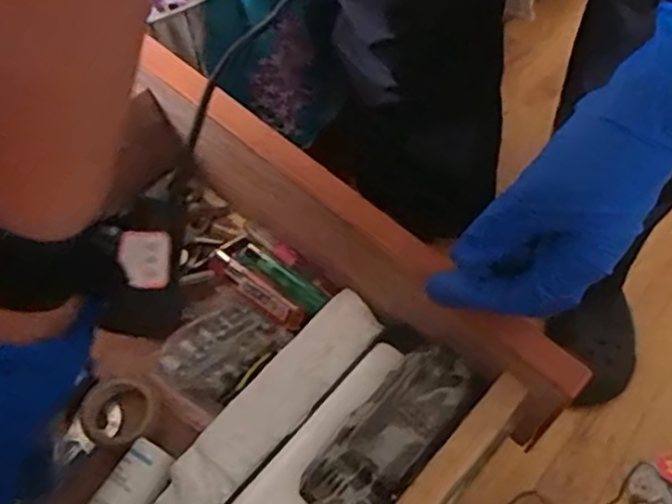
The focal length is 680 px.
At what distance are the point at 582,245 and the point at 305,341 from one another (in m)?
0.225

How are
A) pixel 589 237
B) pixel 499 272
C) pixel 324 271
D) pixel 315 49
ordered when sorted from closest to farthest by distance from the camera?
pixel 589 237
pixel 499 272
pixel 324 271
pixel 315 49

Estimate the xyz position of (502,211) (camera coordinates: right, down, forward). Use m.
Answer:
(0.076, -0.018, 0.302)

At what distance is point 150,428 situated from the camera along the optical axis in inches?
18.80

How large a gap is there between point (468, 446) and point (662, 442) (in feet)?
1.814

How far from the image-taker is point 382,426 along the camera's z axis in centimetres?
40.1

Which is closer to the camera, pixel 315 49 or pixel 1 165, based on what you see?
pixel 1 165

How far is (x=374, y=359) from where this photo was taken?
0.443 meters

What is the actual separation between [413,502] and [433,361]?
9.0cm

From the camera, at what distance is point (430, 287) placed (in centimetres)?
35.0

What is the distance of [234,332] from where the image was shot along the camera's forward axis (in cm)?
50.5

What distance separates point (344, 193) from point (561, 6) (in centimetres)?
81.3

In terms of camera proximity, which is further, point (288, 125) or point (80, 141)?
point (288, 125)

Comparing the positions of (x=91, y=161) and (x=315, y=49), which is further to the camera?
(x=315, y=49)

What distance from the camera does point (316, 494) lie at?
1.280 feet

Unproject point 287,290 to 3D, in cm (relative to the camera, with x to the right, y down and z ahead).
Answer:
(-3.5, 2.9, 50.9)

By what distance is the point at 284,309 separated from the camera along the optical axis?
50.3cm

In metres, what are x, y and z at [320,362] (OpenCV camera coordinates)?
(-0.010, 0.074, 0.458)

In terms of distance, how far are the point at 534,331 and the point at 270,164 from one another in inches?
7.79

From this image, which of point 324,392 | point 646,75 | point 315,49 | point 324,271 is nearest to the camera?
point 646,75

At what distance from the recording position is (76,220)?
0.311 metres

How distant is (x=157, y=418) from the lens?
48.1 centimetres

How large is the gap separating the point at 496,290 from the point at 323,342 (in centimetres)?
16.9
